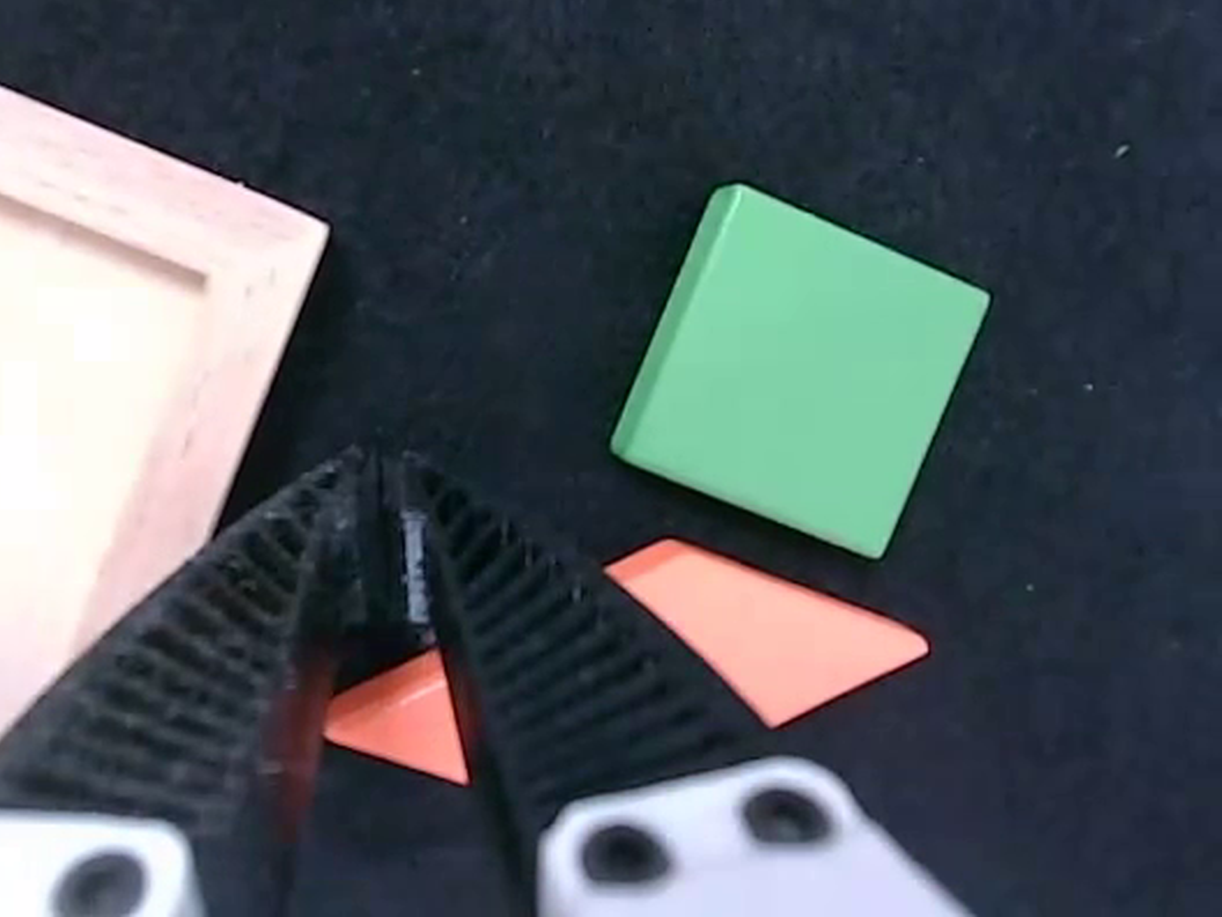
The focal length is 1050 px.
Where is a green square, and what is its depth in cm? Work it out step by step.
Position in the image: (808, 350)
Endpoints: (662, 313), (933, 428)
Apparent size = √((933 − 662)² + (428 − 313)²) = 294 px
Real size ≈ 3.6 cm
Depth = focal length × real size ÷ apparent size = 1050 × 3.6 ÷ 294 = 12.9 cm
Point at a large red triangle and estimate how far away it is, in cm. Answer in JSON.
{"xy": [783, 640], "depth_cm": 13.0}
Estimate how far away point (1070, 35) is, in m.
0.14
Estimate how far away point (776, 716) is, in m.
0.13
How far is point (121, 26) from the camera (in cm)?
12.2
